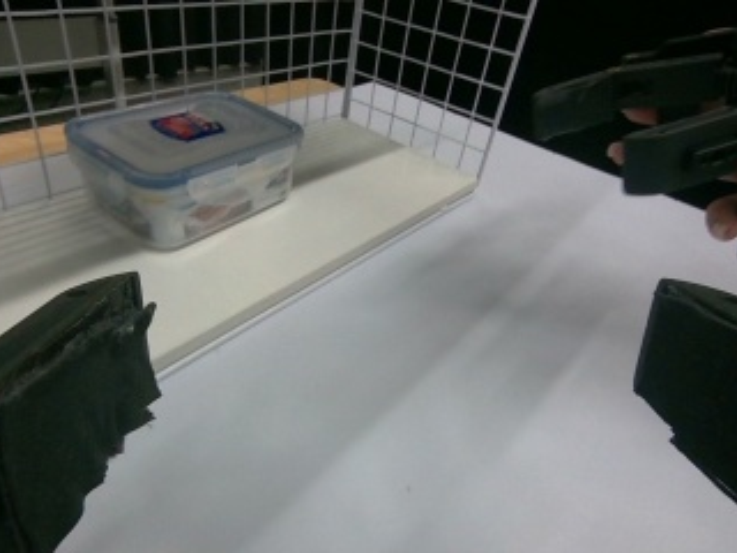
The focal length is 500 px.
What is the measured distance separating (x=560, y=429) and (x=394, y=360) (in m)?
0.087

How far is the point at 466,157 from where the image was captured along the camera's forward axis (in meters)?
0.491

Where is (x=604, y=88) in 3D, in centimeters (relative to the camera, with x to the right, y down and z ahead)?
(11.7, -9.3, 25.3)

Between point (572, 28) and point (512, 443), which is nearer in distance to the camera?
point (512, 443)

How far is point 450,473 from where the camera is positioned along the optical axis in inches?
8.56

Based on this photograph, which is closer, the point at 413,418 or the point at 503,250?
the point at 413,418

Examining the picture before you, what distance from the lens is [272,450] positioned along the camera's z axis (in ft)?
0.691

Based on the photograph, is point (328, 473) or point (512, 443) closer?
point (328, 473)

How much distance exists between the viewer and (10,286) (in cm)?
23.9

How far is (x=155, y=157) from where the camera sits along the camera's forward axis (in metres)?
0.263

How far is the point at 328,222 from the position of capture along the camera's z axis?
338 mm

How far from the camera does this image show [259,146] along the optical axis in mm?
293

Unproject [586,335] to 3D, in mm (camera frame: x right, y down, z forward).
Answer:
(132, 36, 310)

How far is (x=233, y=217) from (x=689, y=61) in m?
0.253

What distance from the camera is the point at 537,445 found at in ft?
0.780

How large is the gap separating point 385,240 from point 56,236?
0.664 ft

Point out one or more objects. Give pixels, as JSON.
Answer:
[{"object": "clear plastic food container", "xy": [185, 162]}]
